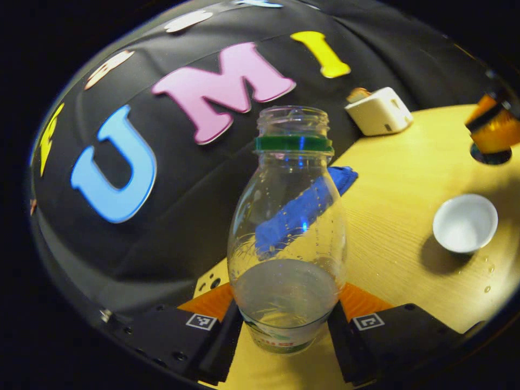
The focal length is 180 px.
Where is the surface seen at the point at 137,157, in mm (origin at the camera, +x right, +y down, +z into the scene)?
(-349, -118, 391)

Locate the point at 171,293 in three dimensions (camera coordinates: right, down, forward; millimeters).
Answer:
(-334, 397, 472)

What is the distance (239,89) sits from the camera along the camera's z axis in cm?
41.3

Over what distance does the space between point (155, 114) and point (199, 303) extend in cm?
51.9

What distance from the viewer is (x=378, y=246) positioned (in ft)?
0.67

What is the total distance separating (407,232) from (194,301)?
27.3 centimetres

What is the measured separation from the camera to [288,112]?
0.06m

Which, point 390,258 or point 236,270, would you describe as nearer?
point 236,270

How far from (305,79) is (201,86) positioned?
34.3 cm

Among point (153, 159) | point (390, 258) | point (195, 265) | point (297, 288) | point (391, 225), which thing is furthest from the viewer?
point (195, 265)

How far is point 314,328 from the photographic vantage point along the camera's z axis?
63 mm

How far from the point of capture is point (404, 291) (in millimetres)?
116

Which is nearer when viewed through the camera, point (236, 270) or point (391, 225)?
point (236, 270)

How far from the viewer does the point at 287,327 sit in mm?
61

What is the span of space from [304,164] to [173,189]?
45.2 cm

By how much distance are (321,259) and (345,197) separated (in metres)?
0.35

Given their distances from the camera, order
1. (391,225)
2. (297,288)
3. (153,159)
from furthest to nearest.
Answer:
(153,159), (391,225), (297,288)

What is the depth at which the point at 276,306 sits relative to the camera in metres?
0.07

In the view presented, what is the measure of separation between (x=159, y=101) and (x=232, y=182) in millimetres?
362

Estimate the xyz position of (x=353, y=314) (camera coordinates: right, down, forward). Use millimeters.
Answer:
(44, 69, 58)

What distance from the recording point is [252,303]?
0.230 ft

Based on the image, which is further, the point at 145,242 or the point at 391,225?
the point at 145,242

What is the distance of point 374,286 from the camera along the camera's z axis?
15.5 cm
